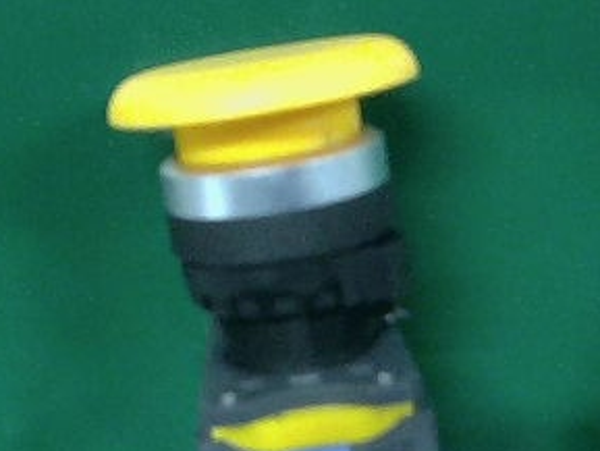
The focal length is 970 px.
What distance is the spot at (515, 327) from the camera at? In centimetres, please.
Approx. 14.7 cm.

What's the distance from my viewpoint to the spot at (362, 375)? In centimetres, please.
Approx. 13.1 cm.

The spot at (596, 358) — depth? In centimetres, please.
Approx. 14.8 cm.

